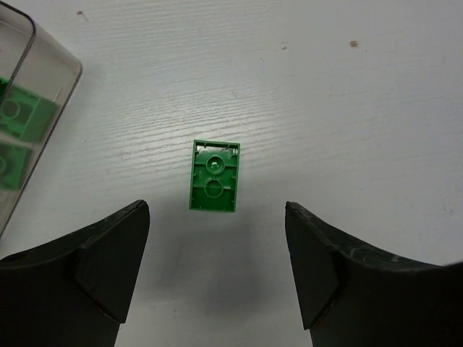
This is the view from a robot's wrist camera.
Edge to edge, the dark green lego @ (215, 159) spans 3.1 centimetres.
The distance from the camera to the green brick @ (13, 155) comes out to 18.4 centimetres.
The real-world length of the dark green lego @ (215, 159) comes to approximately 4.7 centimetres.
